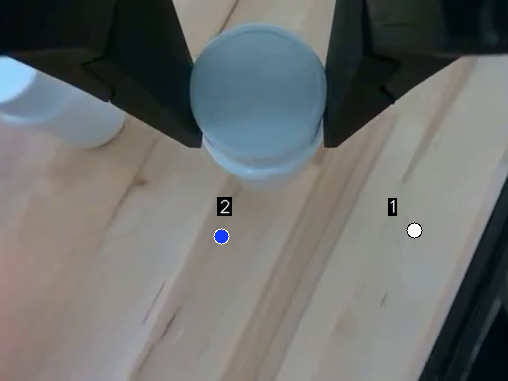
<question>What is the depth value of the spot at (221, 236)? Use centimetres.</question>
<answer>20.0</answer>
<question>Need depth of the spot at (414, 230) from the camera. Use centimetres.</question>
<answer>19.2</answer>
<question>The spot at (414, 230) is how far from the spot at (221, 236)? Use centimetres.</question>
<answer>10.5</answer>
